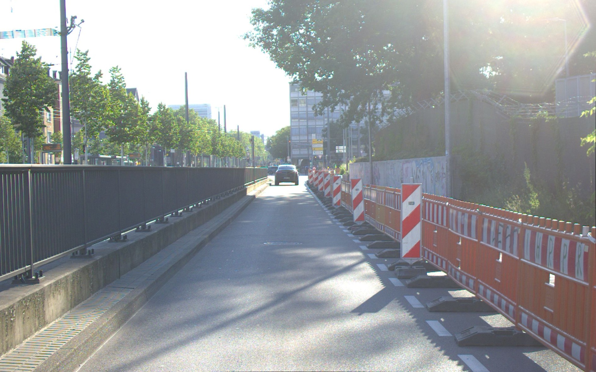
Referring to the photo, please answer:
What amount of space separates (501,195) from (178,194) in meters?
10.5

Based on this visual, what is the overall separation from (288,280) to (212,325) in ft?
13.6

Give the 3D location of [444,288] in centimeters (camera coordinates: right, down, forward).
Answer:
(188, 134, 1343)

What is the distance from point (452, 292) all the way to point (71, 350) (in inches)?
250

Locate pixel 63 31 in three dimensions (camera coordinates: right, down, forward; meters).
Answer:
(-9.57, -6.18, 43.83)

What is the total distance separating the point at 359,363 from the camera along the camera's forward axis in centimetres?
842

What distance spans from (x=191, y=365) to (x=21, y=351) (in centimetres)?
130

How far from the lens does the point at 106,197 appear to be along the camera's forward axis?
12685 mm

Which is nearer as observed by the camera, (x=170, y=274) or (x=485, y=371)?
(x=485, y=371)

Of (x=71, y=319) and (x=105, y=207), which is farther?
(x=105, y=207)

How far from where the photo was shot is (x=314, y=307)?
1187 cm

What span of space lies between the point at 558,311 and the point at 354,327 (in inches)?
109

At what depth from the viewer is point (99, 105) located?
47.0m

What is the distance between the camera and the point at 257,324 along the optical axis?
34.5 ft

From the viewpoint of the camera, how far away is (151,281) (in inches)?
510

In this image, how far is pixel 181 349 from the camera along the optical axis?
357 inches

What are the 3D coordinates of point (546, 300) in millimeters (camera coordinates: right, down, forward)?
(1999, 940, 8495)

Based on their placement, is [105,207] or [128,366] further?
[105,207]

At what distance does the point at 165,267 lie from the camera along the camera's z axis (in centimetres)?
1487

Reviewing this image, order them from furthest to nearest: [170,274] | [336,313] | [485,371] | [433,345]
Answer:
[170,274] > [336,313] > [433,345] > [485,371]

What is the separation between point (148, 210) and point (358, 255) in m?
4.24

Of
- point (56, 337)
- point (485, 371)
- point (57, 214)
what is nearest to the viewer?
point (485, 371)

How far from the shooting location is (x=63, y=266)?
10572mm
